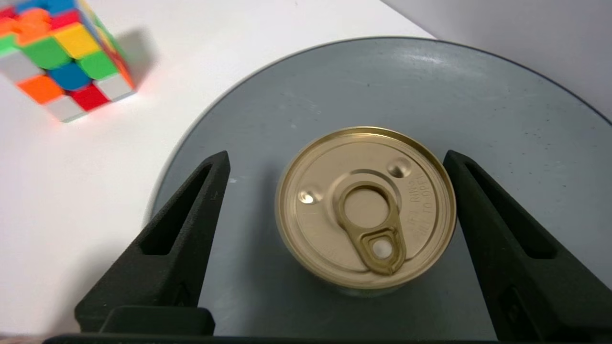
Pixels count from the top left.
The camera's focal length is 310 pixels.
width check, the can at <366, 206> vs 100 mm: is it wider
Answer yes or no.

No

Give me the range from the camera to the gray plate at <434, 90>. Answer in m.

Its depth is about 0.201 m.

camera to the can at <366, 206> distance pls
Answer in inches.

Its depth is about 4.2 in.

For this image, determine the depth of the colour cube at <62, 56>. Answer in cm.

Roughly 19.1 cm.

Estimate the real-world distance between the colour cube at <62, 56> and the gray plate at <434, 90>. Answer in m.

They're about 0.234 m apart.

